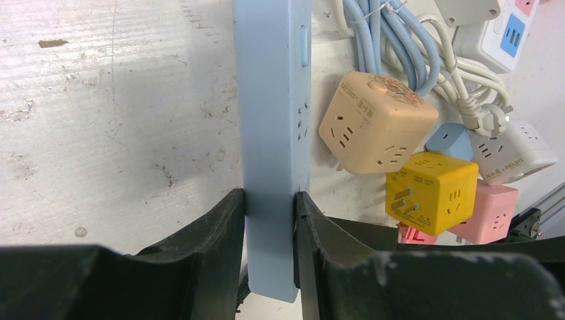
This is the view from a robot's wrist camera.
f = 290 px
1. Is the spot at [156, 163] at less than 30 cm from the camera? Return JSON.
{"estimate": true}
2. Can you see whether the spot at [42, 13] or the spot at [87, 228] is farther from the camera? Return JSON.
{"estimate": "spot at [87, 228]"}
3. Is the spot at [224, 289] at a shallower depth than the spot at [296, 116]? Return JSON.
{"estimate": true}
